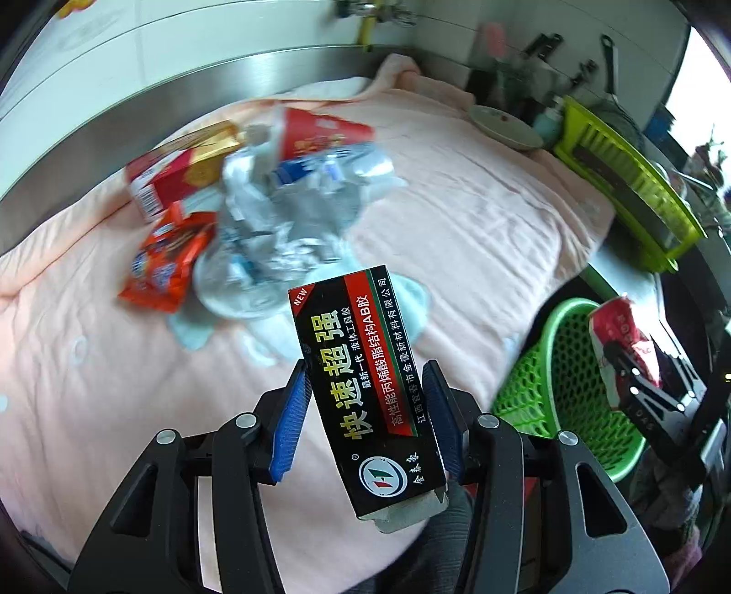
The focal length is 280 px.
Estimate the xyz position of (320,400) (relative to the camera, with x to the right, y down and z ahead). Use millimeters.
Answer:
(-18, 41, 103)

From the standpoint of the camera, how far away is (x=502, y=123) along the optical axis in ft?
1.686

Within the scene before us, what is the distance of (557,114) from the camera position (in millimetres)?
431

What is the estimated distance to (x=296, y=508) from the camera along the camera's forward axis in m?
0.134

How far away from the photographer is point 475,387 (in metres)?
0.197

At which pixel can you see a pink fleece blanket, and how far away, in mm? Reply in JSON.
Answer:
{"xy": [457, 219], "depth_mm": 299}

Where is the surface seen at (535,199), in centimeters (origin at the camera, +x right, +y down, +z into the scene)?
(25.7, -14.6, 35.8)

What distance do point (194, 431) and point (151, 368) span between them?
0.199 ft

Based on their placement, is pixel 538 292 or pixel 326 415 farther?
pixel 538 292

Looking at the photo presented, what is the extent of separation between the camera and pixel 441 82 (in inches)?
20.14

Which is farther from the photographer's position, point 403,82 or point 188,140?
point 403,82

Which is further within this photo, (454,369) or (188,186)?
(188,186)

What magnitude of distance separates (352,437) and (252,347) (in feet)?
0.393

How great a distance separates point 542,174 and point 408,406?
0.512 meters

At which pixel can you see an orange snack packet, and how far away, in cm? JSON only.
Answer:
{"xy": [164, 260], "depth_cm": 17.5}

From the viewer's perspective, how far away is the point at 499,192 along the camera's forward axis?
34.8 centimetres

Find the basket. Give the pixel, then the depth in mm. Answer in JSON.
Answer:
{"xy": [571, 361], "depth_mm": 406}

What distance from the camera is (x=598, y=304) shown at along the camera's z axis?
0.343m

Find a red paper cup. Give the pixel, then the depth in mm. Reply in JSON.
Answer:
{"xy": [320, 137], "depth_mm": 254}

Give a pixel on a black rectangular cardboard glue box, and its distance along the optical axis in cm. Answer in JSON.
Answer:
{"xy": [365, 388], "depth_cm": 10.5}

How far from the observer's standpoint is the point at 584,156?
0.372m

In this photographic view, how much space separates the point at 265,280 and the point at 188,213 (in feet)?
0.509

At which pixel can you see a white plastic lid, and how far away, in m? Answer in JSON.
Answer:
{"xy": [237, 297], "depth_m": 0.187}
